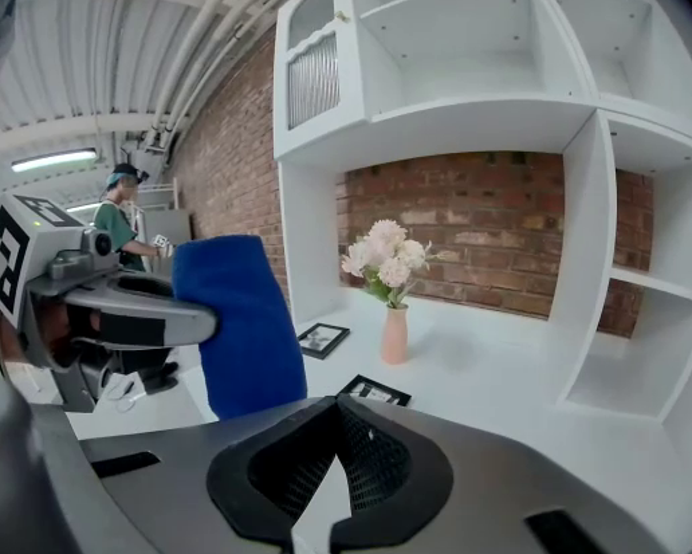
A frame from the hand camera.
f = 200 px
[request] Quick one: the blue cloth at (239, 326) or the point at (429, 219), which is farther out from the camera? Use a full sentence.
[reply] Ranking the point at (429, 219) and the blue cloth at (239, 326) by depth, the farther comes out as the point at (429, 219).
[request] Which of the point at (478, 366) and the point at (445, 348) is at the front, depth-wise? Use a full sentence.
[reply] For the point at (478, 366) versus the point at (445, 348), closer to the camera is the point at (478, 366).
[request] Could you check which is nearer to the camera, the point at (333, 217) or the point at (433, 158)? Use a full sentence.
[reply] Depth-wise, of the point at (333, 217) and the point at (433, 158), the nearer is the point at (433, 158).
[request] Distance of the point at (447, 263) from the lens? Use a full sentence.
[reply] The distance from the camera to the point at (447, 263) is 61.1 cm.
